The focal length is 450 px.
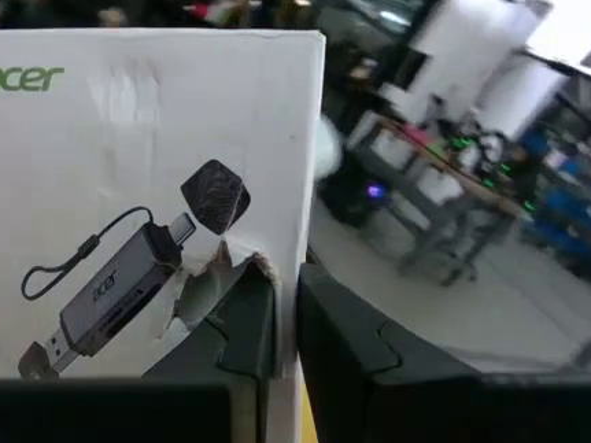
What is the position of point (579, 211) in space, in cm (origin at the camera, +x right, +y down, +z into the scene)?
(290.2, -10.2, 489.3)

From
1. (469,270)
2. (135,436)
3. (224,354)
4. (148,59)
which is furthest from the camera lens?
(469,270)

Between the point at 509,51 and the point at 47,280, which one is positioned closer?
the point at 47,280

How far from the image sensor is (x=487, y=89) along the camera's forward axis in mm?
4806

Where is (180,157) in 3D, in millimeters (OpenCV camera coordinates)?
(-25, -14, 93)

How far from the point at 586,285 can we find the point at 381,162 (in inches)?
118.29

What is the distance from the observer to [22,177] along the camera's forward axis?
0.092 m

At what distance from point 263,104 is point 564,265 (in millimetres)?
5752

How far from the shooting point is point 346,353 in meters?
0.068

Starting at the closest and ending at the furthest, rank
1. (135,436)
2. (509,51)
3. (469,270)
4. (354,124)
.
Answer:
(135,436)
(469,270)
(354,124)
(509,51)

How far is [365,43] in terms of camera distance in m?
4.667

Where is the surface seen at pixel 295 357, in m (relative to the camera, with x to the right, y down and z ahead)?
(0.000, 0.030, 0.100)

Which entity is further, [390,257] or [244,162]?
[390,257]

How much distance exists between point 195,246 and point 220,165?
0.018m

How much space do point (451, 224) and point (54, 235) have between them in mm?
3639

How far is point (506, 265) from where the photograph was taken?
185.36 inches

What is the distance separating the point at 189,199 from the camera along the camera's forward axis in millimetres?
94

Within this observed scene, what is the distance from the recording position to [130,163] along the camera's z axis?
9.3 centimetres

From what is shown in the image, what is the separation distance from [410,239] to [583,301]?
2.284m

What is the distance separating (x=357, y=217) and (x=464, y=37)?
2.533 m

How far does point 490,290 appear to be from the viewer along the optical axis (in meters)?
4.155

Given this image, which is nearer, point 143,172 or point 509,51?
point 143,172

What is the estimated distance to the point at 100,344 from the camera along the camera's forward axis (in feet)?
0.318
